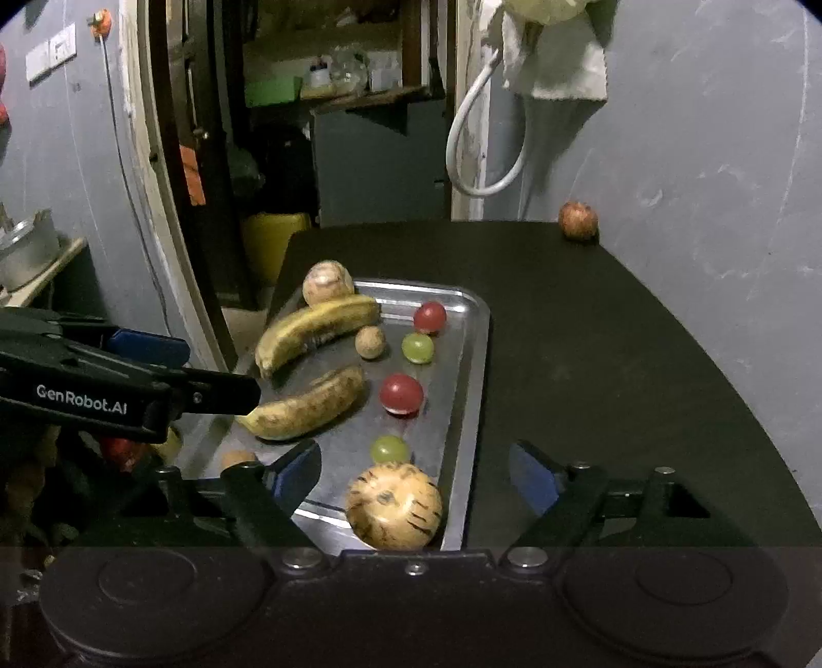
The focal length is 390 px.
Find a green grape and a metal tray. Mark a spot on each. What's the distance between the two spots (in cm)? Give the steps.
Green grape: pixel (417, 346), depth ≈ 32.8 cm
Metal tray: pixel (441, 437), depth ≈ 27.9 cm
Gap across the image ≈ 6.9 cm
Depth gap = 32.8 − 27.9 = 4.9 cm
Straight-line distance = √(gap across the image² + depth gap²) = √(6.9² + 4.9²) = 8.5 cm
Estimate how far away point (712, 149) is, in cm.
28.4
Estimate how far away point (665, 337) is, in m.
0.372
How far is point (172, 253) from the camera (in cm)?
78.1
